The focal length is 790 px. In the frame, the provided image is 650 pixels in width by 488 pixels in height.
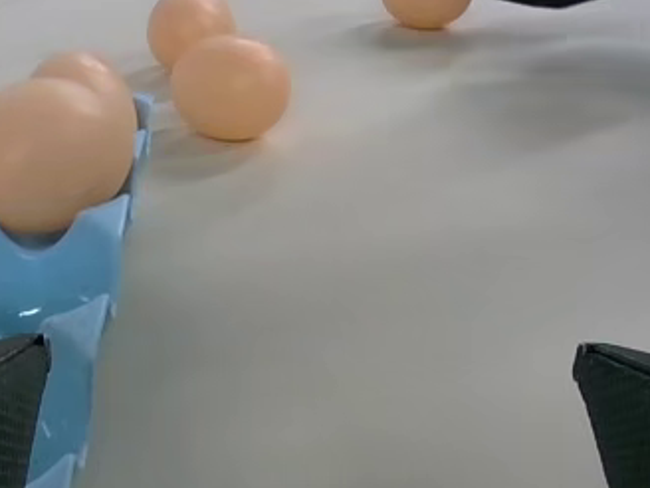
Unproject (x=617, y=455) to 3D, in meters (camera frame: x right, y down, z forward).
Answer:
(0.035, 0.026, 0.095)

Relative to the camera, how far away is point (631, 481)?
0.297 ft

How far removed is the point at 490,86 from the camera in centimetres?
38.0

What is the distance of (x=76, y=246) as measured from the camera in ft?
0.707

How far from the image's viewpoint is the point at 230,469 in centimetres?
17.9

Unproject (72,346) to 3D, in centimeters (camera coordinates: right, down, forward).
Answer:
(-6.3, 2.5, 18.8)

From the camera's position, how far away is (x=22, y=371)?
8.9 centimetres

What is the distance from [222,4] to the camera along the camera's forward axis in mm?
361

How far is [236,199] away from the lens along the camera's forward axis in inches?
11.35

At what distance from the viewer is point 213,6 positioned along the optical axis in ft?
1.165

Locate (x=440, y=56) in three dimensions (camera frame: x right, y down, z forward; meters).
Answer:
(0.057, -0.094, 0.411)

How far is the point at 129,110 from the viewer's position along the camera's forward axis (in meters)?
0.253
